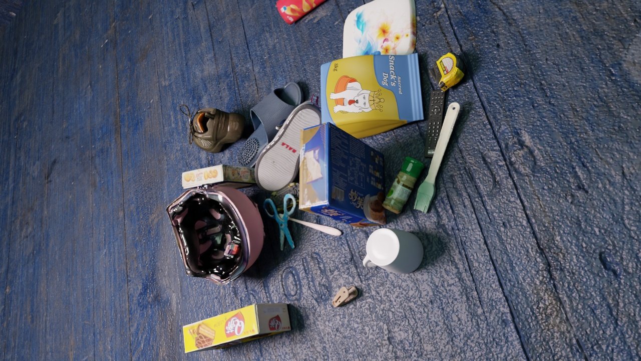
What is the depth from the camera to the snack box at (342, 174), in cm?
88.6
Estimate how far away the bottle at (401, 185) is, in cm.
90.0
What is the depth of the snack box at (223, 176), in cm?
113.8
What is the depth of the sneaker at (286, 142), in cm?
108.1
